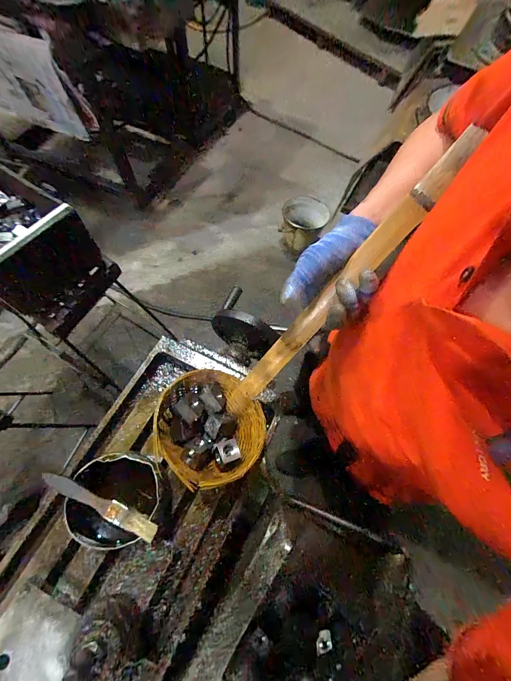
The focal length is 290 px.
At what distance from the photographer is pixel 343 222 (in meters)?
0.32

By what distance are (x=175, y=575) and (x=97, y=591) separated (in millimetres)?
90

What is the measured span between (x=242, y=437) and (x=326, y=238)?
0.880 ft

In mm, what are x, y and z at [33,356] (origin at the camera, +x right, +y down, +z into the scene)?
(-1023, 76, 1331)

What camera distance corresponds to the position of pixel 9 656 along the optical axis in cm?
31.4

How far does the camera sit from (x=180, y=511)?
15.27 inches

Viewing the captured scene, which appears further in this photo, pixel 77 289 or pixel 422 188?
pixel 77 289

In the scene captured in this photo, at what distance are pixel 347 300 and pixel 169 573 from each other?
39.1 cm

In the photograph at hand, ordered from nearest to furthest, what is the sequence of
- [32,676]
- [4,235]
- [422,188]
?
[422,188], [32,676], [4,235]

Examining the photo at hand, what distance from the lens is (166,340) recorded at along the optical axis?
479mm

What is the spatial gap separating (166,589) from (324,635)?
10.67 inches

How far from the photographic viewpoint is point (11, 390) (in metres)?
1.27

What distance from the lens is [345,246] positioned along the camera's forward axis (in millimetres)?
303

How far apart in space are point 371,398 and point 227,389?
0.18m

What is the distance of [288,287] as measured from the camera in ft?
0.99

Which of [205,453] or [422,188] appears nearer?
[422,188]

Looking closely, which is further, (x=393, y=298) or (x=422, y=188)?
(x=393, y=298)

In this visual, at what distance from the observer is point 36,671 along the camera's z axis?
0.31 meters

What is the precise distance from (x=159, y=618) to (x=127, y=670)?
49 mm

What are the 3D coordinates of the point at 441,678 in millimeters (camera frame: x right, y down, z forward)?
(137, 248, 212)

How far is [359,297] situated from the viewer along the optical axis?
0.30 metres

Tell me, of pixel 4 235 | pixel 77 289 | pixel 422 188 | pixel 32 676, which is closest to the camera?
pixel 422 188

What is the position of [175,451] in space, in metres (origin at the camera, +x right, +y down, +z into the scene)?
(-0.105, 0.146, 0.380)
